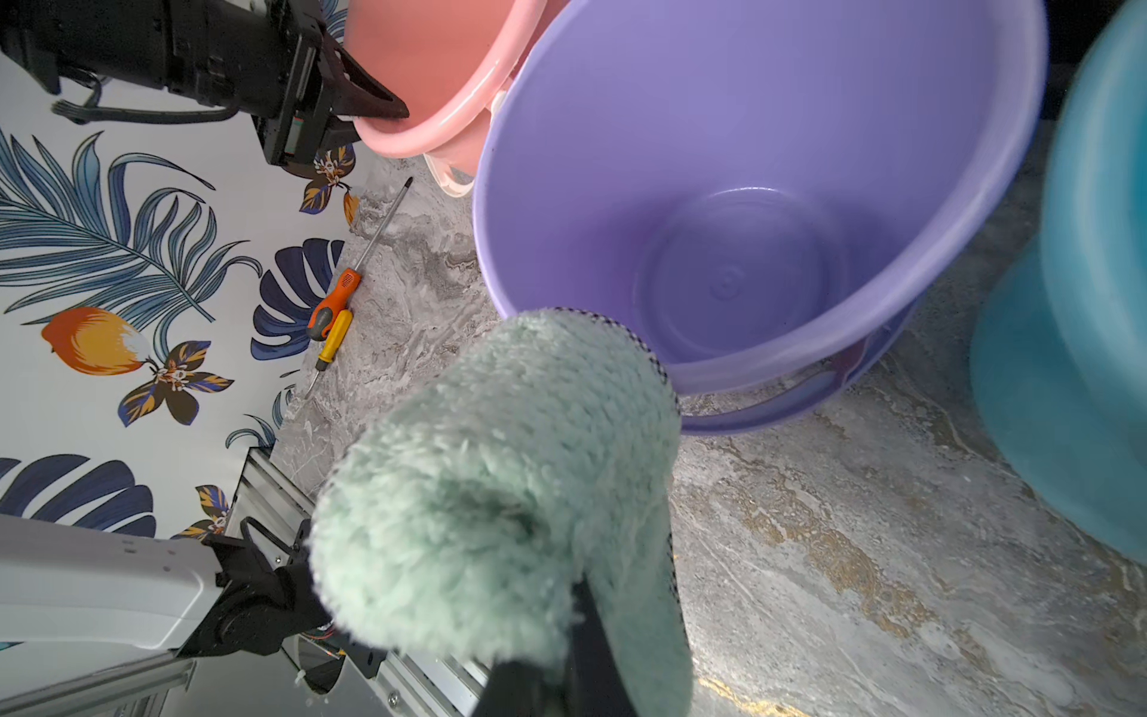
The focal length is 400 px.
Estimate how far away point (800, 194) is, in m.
0.24
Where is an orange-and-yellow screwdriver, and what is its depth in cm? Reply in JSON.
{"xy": [332, 305], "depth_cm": 57.5}
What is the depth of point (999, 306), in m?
0.21
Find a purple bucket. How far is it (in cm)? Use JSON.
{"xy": [747, 165], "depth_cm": 25.2}
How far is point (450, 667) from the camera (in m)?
0.36
